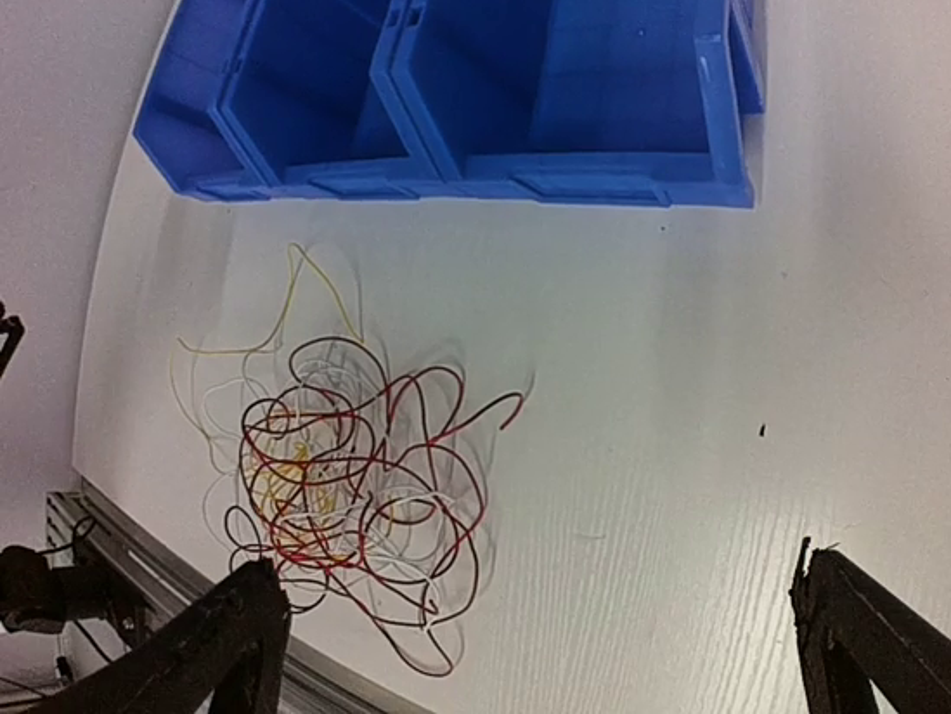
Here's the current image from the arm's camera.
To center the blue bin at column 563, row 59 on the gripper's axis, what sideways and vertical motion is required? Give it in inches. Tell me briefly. Move the gripper 0.7 inches right and 2.6 inches up.
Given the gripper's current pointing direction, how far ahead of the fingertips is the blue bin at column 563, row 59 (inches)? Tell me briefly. The blue bin at column 563, row 59 is 12.3 inches ahead.
